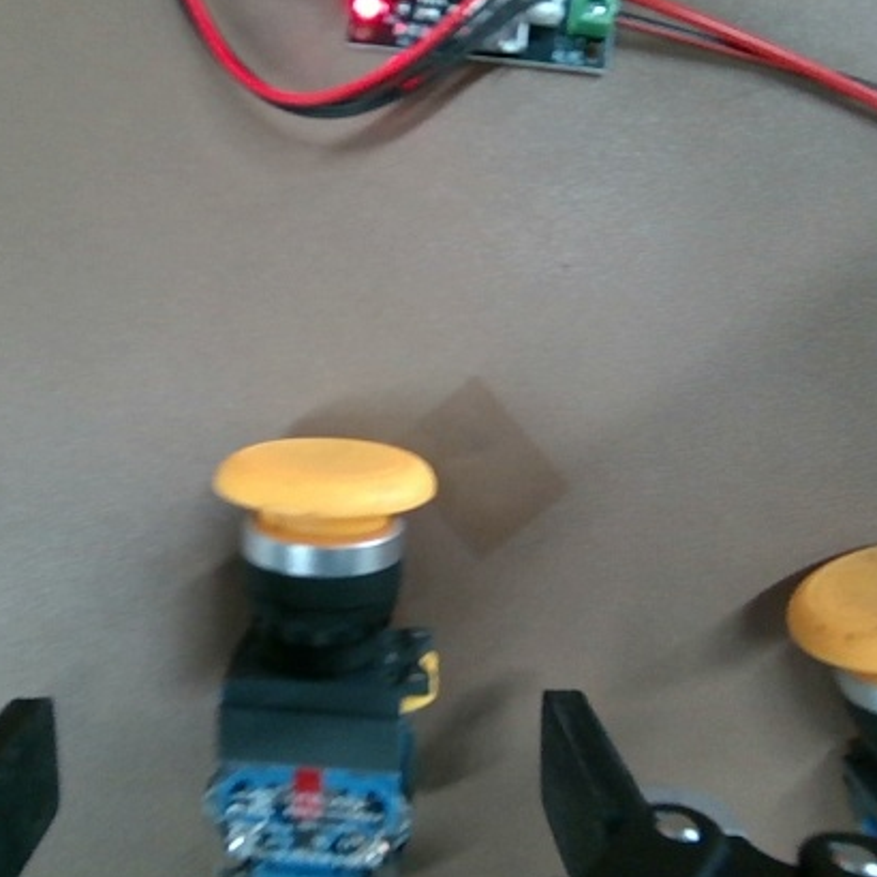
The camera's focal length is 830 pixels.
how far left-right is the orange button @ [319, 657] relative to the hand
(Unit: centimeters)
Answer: right: 0.4 cm
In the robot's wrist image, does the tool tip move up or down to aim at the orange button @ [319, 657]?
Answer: up
